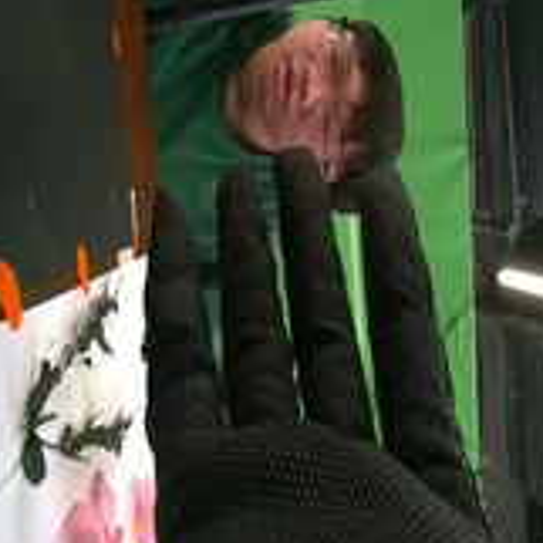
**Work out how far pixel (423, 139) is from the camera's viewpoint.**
~116.4 cm.

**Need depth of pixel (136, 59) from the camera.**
~43.8 cm.

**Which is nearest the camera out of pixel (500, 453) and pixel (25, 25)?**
Pixel (25, 25).

